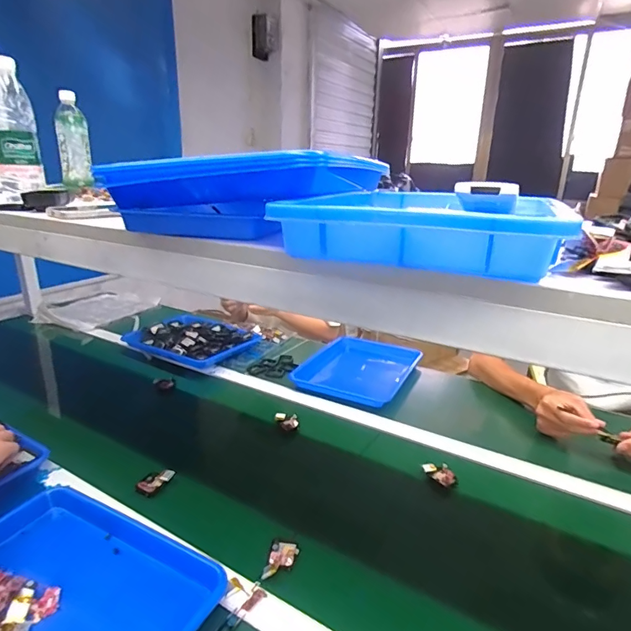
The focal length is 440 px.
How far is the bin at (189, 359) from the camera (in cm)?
124.8
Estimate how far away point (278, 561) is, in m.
0.566
